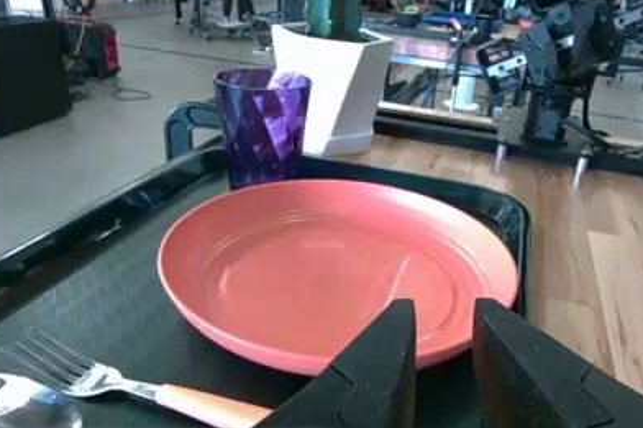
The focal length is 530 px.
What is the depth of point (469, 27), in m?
1.790
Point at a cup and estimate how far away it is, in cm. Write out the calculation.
Location: (259, 94)
Edge pixels: (222, 128), (304, 128)
Span in pixels = 304 - 222 = 82 px
Real span ≈ 7.4 cm
Distance from the camera = focal length · real span / span in pixels = 530 · 7.4 / 82 = 47.8 cm
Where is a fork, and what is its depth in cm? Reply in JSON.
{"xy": [86, 377], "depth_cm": 28.6}
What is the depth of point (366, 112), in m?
0.664
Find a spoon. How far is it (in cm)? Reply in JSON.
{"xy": [0, 402], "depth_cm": 24.7}
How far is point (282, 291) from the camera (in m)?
0.373
